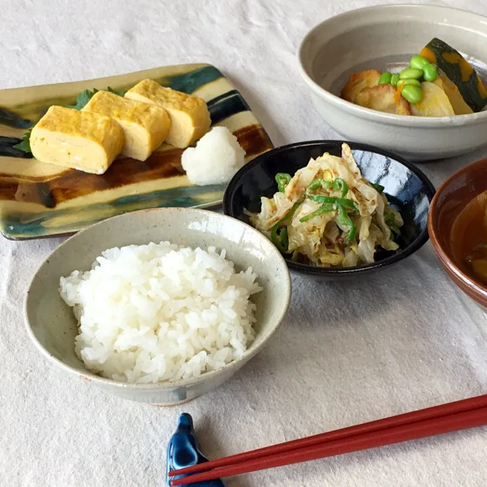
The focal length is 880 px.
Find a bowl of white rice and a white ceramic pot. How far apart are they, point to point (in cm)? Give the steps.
Bowl of white rice: pixel (159, 302), depth ~ 42.1 cm
White ceramic pot: pixel (397, 47), depth ~ 60.4 cm
Difference in the image plane ~ 20.7 cm
Depth difference = 60.4 - 42.1 = 18.3 cm
Total distance = sqrt(difference in the image plane**2 + depth difference**2) = sqrt(20.7**2 + 18.3**2) = 27.6 cm
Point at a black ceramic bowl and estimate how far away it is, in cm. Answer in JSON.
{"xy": [371, 167], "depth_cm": 51.6}
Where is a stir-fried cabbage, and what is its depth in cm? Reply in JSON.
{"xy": [329, 214], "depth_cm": 46.9}
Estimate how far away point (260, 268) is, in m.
0.447
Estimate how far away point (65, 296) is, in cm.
42.4
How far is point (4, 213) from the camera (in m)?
0.488
